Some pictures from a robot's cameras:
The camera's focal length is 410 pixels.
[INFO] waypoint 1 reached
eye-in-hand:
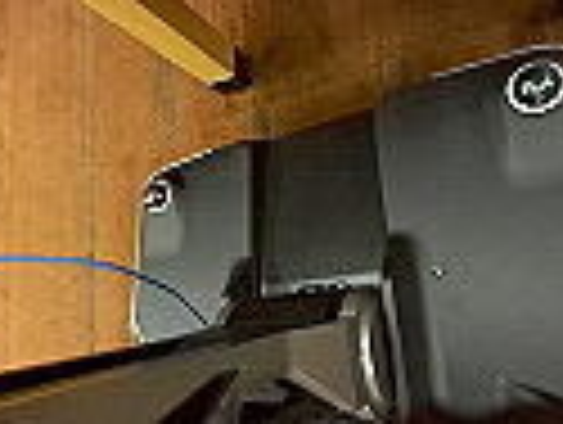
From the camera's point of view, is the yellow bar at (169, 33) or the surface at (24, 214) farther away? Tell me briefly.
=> I think the surface at (24, 214).
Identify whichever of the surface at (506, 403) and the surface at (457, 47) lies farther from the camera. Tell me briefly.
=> The surface at (457, 47), I'd say.
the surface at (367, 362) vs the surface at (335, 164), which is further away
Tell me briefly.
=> the surface at (335, 164)
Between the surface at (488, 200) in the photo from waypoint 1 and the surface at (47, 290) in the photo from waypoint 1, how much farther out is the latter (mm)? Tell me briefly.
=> Close to 897 millimeters.
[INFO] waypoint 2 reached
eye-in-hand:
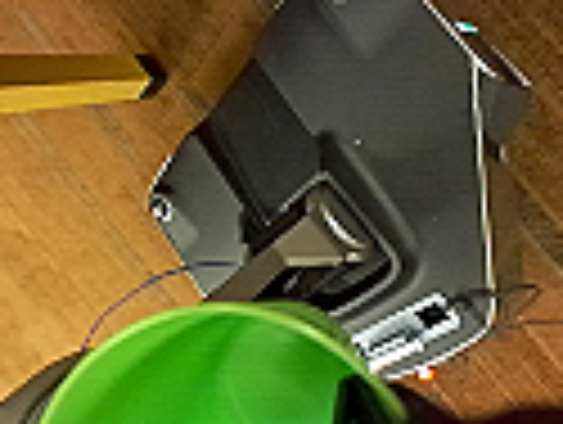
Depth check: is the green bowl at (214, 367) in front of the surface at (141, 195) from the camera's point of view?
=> yes
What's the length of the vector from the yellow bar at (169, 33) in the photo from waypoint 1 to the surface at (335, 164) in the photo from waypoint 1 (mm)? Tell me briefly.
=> Straight line: 431 millimeters.
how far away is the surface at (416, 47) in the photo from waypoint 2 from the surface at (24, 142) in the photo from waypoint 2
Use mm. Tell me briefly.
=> Best guess: 1489 millimeters.
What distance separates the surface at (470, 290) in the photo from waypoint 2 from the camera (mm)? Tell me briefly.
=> Approximately 506 millimeters.
